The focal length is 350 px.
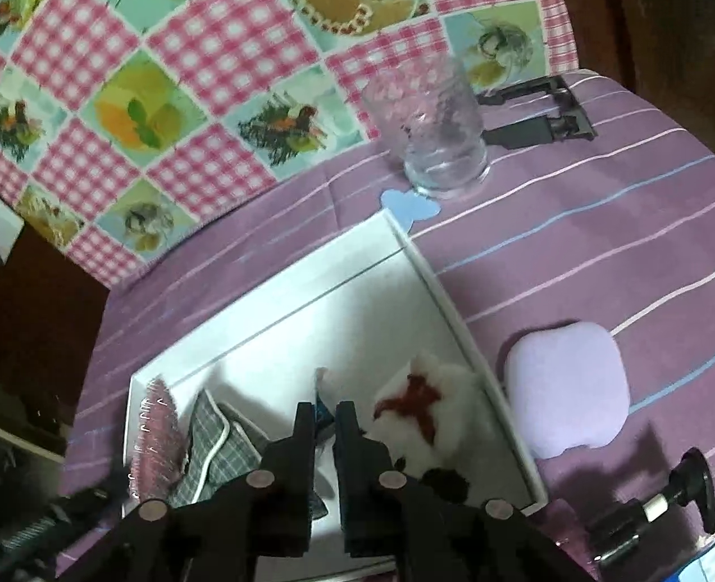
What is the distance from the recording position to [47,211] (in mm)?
334

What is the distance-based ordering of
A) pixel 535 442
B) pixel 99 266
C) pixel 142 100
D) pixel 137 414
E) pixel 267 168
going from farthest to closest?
pixel 99 266 > pixel 267 168 > pixel 142 100 > pixel 137 414 > pixel 535 442

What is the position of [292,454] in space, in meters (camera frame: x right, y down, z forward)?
(-0.018, 0.047, 0.090)

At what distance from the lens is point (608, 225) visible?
0.605 feet

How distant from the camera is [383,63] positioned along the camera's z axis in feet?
0.98

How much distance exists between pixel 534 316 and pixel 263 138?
1.069 ft

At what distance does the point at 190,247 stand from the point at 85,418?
0.974ft

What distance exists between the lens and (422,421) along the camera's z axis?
0.14 m

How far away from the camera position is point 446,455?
12.8 centimetres

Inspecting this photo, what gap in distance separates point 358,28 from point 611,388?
0.34 metres

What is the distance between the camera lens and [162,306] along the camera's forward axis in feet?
1.28

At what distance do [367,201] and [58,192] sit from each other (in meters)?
0.41

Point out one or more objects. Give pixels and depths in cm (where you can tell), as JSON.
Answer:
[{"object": "grey checked cloth", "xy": [214, 433], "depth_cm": 18.4}, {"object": "clear glass", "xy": [431, 129]}, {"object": "pump bottle", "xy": [664, 506]}, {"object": "sponge", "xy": [155, 433], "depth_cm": 17.9}, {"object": "blue butterfly cut-out", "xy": [408, 208], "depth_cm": 27.9}, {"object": "red cross", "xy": [417, 405], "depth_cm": 14.1}]

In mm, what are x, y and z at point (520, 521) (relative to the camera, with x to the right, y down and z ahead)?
(41, 54, 63)

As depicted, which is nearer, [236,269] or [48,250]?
[236,269]

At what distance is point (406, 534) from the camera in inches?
2.32

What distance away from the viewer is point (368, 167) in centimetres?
34.1

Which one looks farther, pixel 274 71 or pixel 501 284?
pixel 274 71
